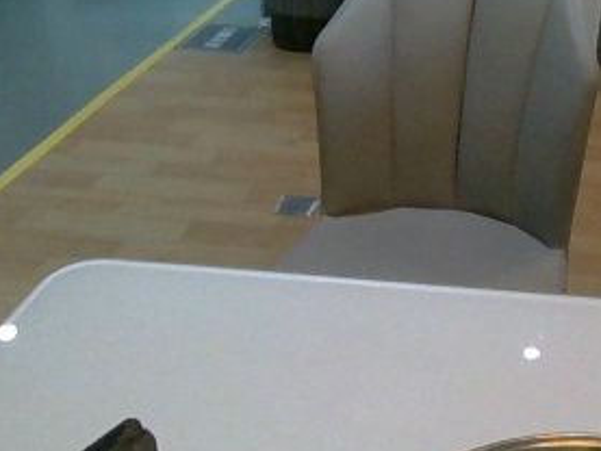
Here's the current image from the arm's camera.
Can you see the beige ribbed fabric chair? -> Yes
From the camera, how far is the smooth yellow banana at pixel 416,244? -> Can't see any smooth yellow banana
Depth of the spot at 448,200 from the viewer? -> Roughly 1.62 metres
